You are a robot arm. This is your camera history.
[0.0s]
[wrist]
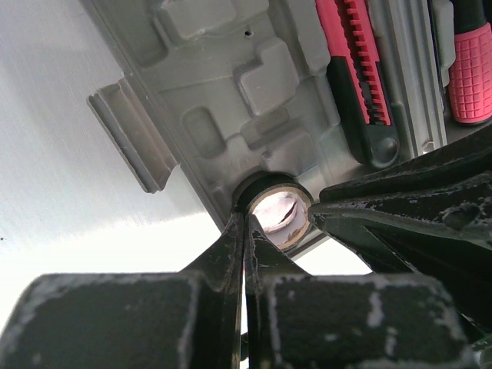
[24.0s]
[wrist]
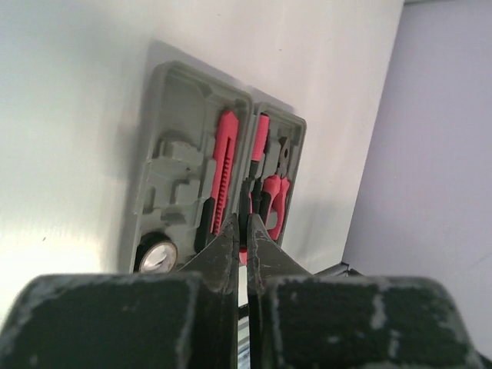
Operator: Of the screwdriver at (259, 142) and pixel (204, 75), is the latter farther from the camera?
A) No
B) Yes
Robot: A
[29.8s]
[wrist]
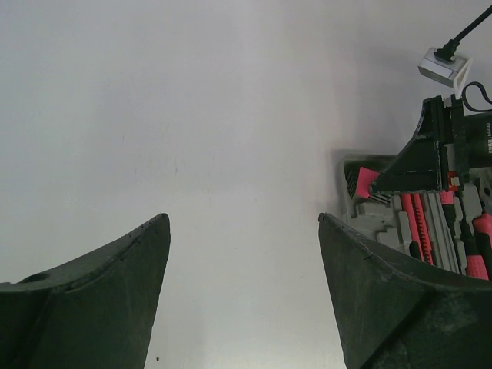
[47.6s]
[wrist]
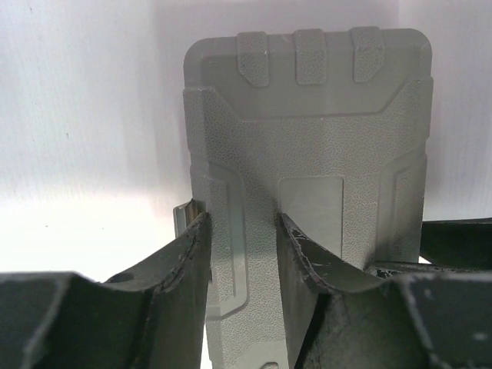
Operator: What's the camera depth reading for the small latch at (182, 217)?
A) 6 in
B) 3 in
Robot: A
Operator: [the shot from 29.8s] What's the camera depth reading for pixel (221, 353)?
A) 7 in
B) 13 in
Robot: B
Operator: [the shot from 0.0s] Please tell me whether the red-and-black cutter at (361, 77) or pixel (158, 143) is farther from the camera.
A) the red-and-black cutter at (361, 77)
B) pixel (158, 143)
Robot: A
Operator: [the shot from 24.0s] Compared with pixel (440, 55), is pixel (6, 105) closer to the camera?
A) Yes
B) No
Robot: A
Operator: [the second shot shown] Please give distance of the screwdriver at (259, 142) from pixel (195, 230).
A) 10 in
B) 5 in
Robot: B
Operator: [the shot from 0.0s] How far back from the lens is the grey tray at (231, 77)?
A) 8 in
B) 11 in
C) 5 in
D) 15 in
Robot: C
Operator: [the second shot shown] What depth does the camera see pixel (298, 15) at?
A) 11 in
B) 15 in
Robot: B
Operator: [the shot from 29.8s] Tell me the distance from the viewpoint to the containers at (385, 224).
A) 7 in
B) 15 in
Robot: B
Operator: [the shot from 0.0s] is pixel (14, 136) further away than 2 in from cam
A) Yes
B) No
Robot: A
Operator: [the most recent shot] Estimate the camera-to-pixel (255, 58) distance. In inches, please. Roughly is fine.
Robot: 5 in
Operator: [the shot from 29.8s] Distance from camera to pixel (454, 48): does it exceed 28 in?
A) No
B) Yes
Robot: A
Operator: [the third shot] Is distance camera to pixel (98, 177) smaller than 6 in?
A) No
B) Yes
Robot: A
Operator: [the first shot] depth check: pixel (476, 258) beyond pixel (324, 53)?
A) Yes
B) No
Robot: B
